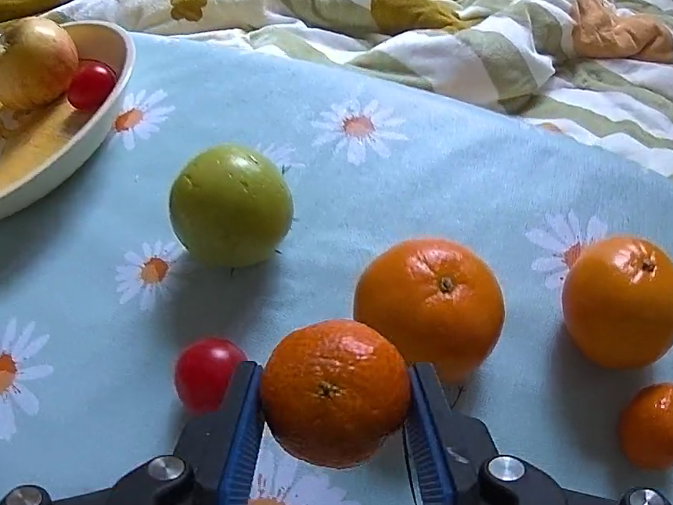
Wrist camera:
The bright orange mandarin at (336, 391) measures 3 cm across.
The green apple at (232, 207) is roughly 5 cm across.
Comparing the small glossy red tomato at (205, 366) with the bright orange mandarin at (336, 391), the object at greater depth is the small glossy red tomato.
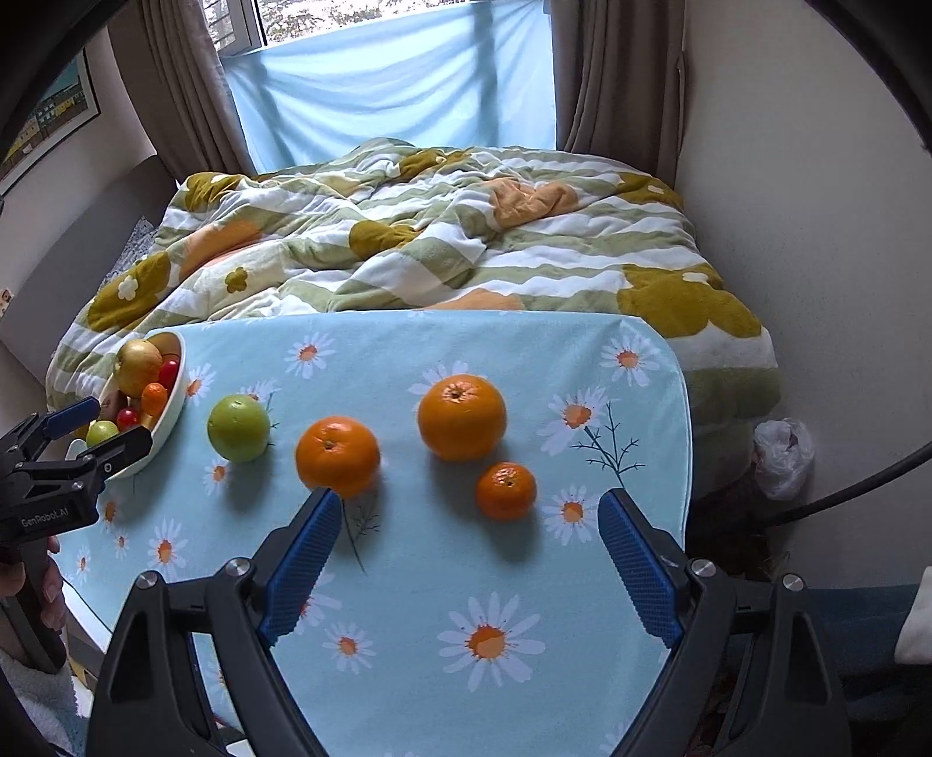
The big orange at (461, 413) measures 6 cm across.
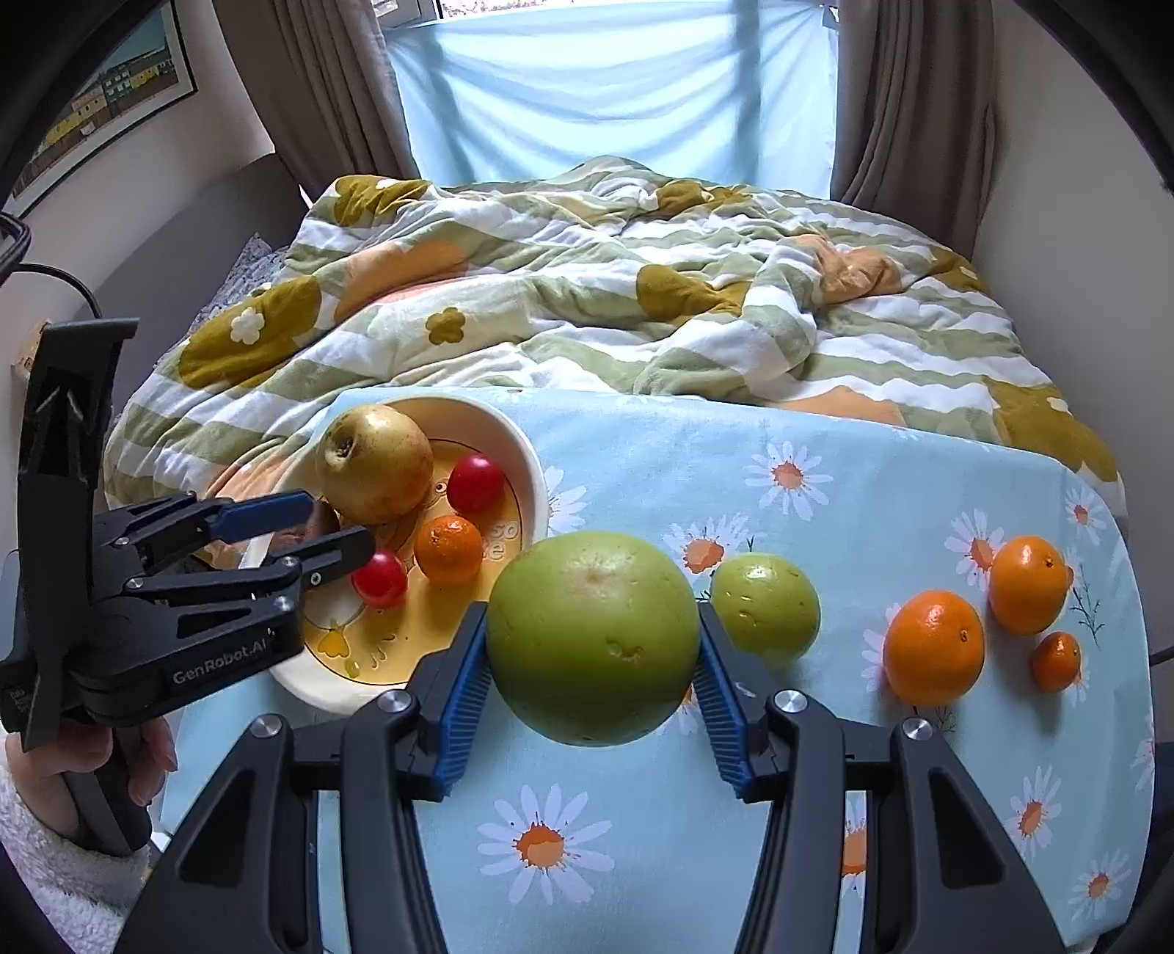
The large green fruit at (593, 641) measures 5 cm across.
